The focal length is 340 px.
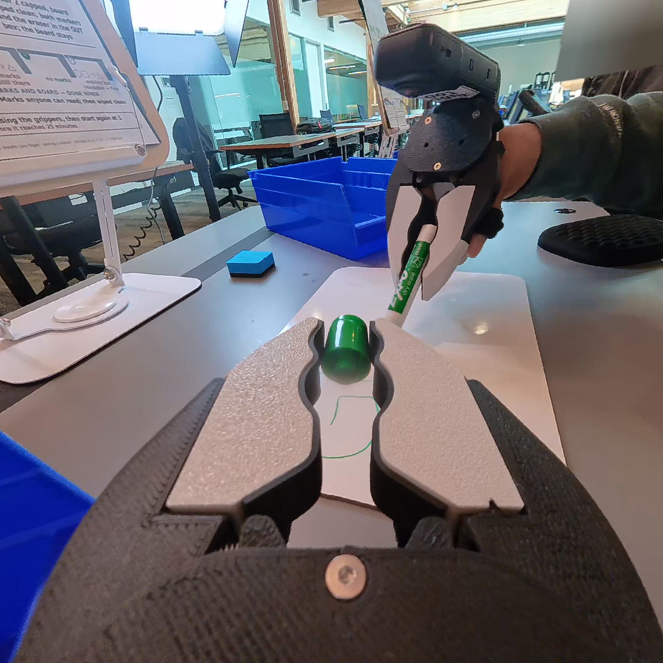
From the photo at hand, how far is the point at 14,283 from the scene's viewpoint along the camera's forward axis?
167.5 cm

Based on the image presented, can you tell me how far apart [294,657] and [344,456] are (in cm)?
16.7

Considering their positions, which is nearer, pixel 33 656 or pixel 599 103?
pixel 33 656

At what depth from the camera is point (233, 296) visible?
42.5 centimetres

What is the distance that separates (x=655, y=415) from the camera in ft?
0.666

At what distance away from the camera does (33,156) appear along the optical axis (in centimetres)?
31.0

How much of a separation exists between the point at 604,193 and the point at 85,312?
56.4 cm

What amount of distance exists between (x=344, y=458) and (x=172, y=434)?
0.464 ft

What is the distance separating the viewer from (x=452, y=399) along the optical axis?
86 millimetres

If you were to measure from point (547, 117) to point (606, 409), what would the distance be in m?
0.254

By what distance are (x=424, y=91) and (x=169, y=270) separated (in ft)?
1.407

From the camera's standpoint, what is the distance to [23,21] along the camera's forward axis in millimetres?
329

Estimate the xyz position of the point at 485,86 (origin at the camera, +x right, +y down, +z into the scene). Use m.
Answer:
(0.113, -0.176, 0.248)

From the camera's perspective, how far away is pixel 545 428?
20.3 centimetres

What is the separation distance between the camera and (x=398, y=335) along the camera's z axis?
0.371 feet

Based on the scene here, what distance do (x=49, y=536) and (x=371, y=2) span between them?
1.396m

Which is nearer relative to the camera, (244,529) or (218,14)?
(244,529)

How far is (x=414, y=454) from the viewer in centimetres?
7.1

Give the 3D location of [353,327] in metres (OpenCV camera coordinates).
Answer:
(0.009, -0.001, 0.128)

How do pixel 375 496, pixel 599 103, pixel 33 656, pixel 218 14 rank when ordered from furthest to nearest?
1. pixel 218 14
2. pixel 599 103
3. pixel 375 496
4. pixel 33 656

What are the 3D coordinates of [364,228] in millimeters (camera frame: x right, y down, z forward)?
(47, -135, 457)

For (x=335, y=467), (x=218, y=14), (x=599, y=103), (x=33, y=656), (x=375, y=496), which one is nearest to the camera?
(x=33, y=656)

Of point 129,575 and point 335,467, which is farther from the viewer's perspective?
point 335,467
